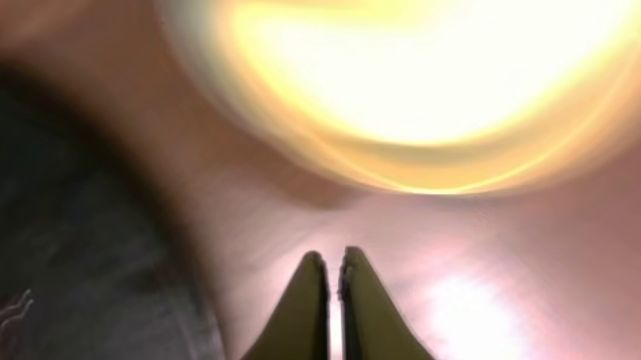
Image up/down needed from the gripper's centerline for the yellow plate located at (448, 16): up
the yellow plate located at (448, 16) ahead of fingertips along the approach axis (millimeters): 145
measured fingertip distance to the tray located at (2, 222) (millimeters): 221
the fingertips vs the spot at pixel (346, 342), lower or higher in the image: higher
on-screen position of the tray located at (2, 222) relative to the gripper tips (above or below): above
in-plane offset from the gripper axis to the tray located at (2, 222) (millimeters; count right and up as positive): (-172, -74)
